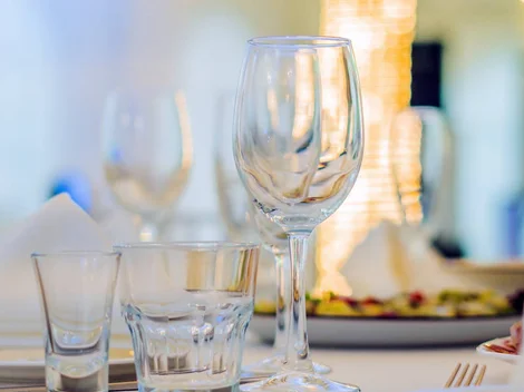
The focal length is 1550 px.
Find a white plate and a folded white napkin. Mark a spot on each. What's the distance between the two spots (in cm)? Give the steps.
White plate: at (391, 330), depth ~ 119.3 cm
Folded white napkin: at (3, 283), depth ~ 105.3 cm
Offset in the image plane ~ 28.3 cm
Depth offset = 119.3 - 105.3 = 14.0 cm
Distance = sqrt(offset in the image plane**2 + depth offset**2) = sqrt(28.3**2 + 14.0**2) = 31.6 cm
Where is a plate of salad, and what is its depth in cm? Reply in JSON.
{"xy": [401, 319], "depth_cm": 118.5}
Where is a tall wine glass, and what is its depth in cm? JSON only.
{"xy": [300, 167], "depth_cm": 94.1}
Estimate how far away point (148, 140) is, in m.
1.510
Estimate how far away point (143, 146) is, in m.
1.511
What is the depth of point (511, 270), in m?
1.546
